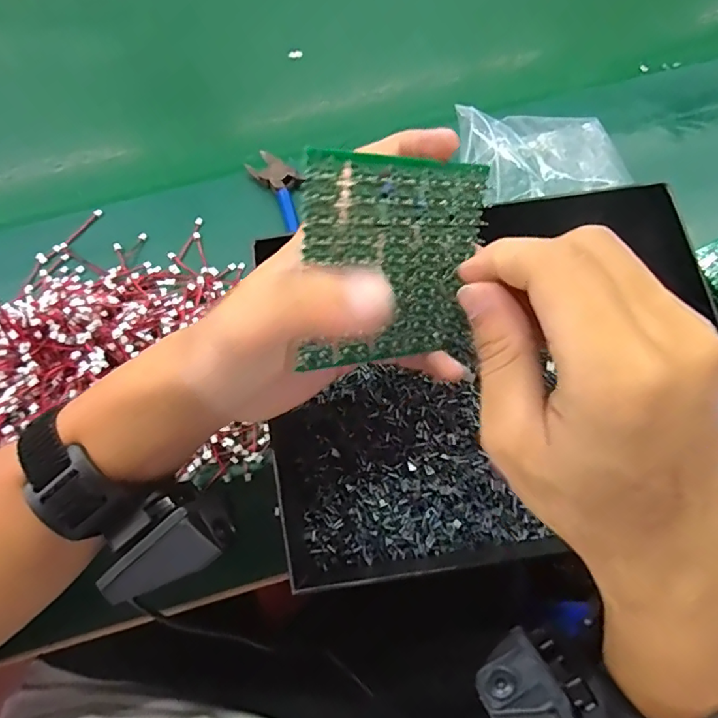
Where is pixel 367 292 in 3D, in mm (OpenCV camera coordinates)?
(2, -20, 155)

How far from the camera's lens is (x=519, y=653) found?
7.96 inches

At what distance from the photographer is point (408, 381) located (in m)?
0.304

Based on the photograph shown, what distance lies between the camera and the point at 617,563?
0.163 meters

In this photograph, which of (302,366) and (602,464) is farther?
(302,366)

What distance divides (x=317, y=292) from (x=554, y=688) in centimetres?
16.8

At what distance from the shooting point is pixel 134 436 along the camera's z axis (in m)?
0.218

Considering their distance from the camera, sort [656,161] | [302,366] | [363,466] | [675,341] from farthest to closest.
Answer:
[656,161] > [363,466] > [302,366] > [675,341]

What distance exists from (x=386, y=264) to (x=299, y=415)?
132mm

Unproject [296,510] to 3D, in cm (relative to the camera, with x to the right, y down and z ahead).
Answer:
(-3.6, 8.7, 29.7)

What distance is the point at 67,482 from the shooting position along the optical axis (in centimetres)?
21.5

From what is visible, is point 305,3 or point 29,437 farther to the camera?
point 305,3

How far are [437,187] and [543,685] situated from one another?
195 millimetres

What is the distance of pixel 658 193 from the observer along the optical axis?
284 millimetres

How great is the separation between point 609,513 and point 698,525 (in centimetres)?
2.9

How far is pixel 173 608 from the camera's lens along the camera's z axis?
307 mm

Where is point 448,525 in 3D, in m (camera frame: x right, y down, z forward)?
(0.049, 0.091, 0.284)

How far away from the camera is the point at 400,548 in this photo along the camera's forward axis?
11.20 inches

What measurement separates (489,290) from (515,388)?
1.32 inches

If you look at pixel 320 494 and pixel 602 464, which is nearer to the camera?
pixel 602 464

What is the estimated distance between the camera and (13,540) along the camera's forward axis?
22.9 cm

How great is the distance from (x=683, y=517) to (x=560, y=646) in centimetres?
9.8

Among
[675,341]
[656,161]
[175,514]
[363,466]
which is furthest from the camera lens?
[656,161]
